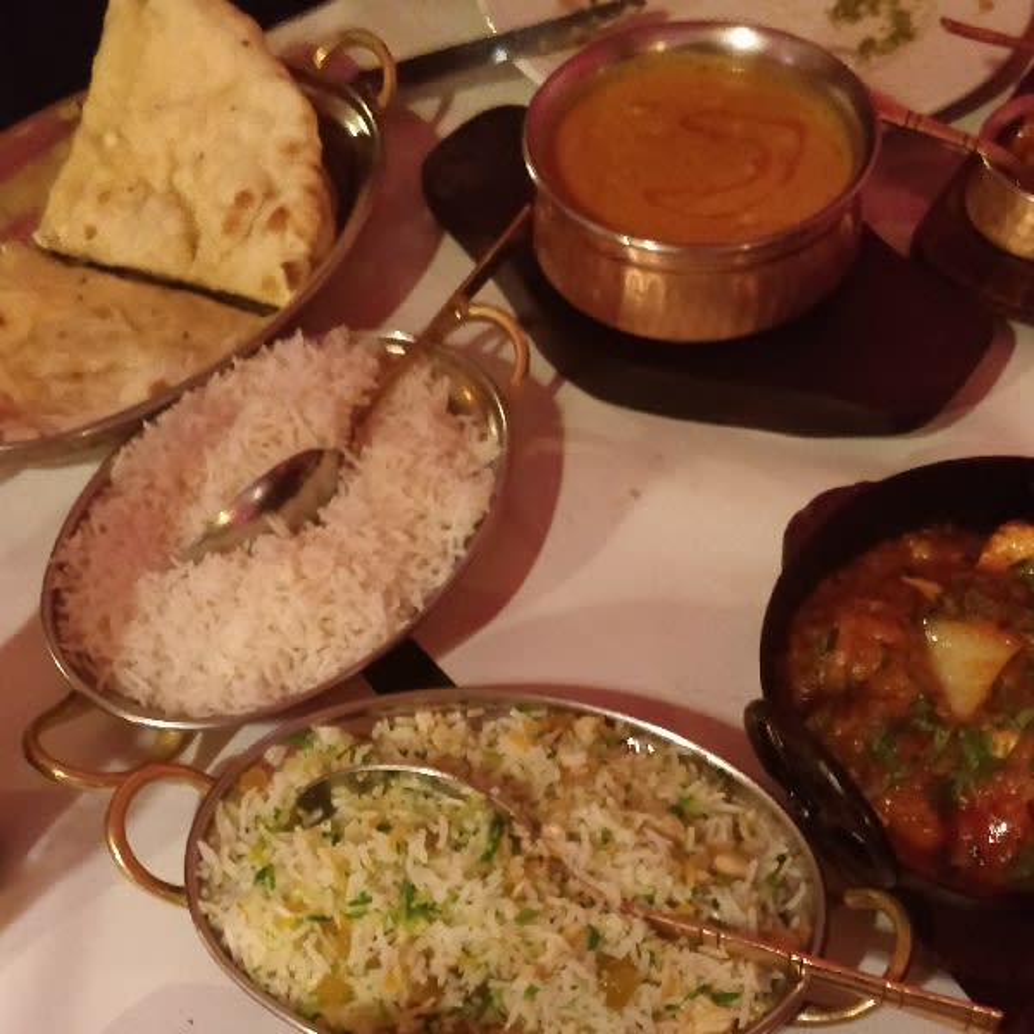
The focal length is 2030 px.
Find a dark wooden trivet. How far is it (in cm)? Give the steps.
Position in the image: (738, 379)
Opposite edges: (428, 204), (955, 390)
Span in the image = sqrt((955 - 428)**2 + (390 - 204)**2) = 559 px
Real span ~ 21.7 cm
Depth = focal length * real span / span in the image = 2030 * 21.7 / 559 = 78.8 cm
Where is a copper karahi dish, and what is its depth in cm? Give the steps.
Position in the image: (262, 554)
Opposite edges: (24, 736), (524, 361)
Span in the image = sqrt((524 - 24)**2 + (736 - 361)**2) = 625 px
Real span ~ 22.4 cm
Depth = focal length * real span / span in the image = 2030 * 22.4 / 625 = 72.8 cm
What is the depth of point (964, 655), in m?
0.66
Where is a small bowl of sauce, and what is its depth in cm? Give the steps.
Position in the image: (697, 178)
Opposite edges: (535, 209), (876, 143)
Span in the image = sqrt((876 - 535)**2 + (209 - 143)**2) = 347 px
Real span ~ 13.6 cm
Depth = focal length * real span / span in the image = 2030 * 13.6 / 347 = 79.6 cm
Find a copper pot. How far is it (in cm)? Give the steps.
Position in the image: (697, 269)
Opposite edges: (541, 262), (876, 142)
Span in the image = sqrt((876 - 541)**2 + (262 - 142)**2) = 356 px
Real span ~ 13.4 cm
Depth = focal length * real span / span in the image = 2030 * 13.4 / 356 = 76.4 cm
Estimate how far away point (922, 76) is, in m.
0.88
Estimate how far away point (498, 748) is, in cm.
67.7
